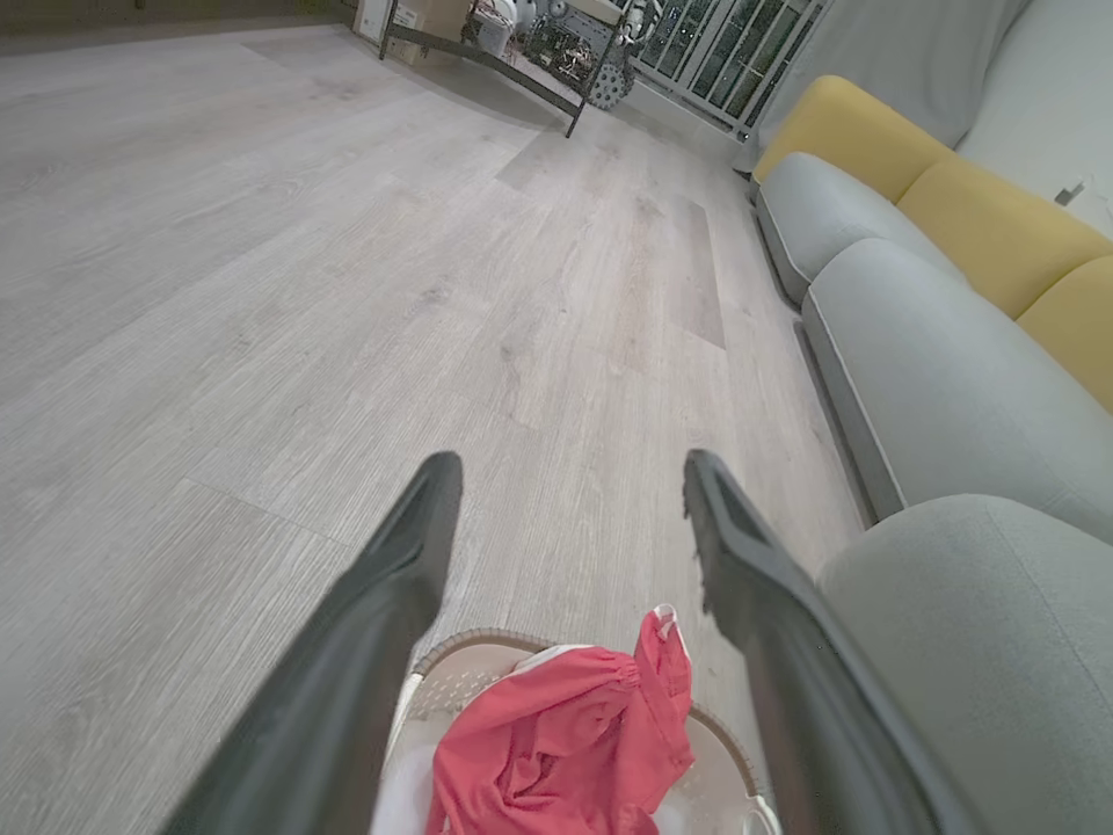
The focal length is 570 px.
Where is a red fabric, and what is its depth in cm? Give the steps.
Pixel: (562, 752)
Endpoints: (452, 723), (683, 723)
Apparent size = 683 - 452 = 231 px
Physical size ≈ 18.2 cm
Distance = focal length · physical size / apparent size = 570 · 18.2 / 231 = 44.9 cm
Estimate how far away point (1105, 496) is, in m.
0.810
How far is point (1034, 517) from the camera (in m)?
0.620
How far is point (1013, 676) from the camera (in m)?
0.478
